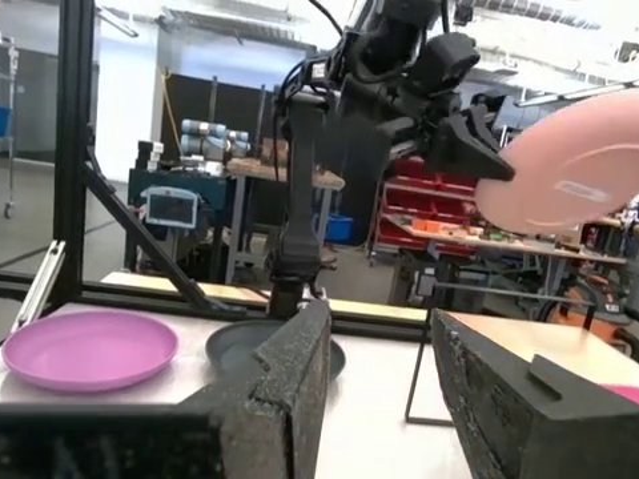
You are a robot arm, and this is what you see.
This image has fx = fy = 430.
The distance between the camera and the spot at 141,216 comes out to 2.49 m.
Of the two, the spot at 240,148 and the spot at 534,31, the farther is the spot at 534,31.
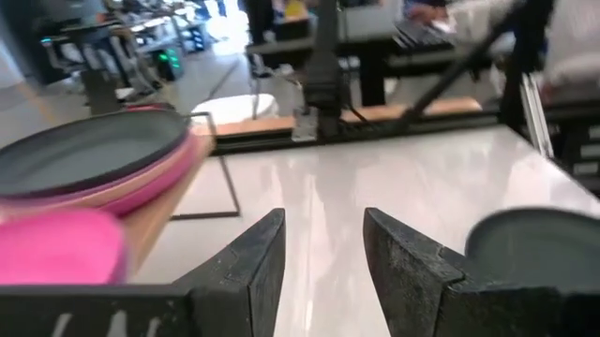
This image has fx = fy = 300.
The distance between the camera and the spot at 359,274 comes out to 0.37 m.
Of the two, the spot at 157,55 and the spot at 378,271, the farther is the spot at 157,55.
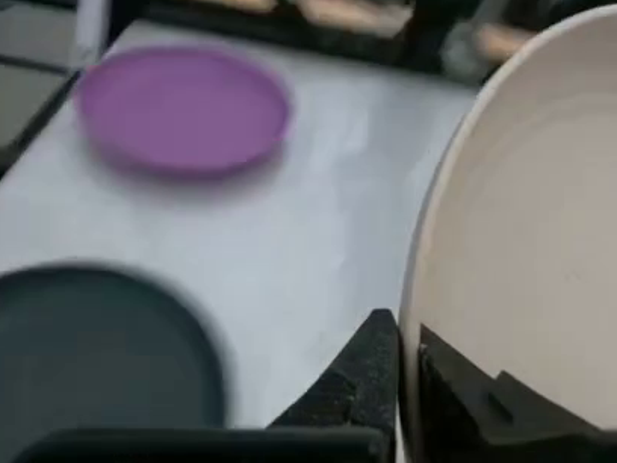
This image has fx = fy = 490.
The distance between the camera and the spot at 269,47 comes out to 0.57 m.
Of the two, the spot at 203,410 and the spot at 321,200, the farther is the spot at 321,200.
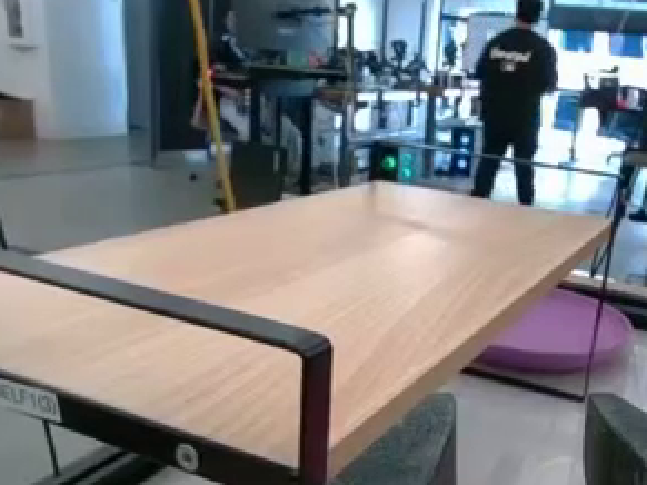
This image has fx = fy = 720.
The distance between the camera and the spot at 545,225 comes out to 0.48 m.
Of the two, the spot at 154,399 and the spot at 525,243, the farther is the spot at 525,243.
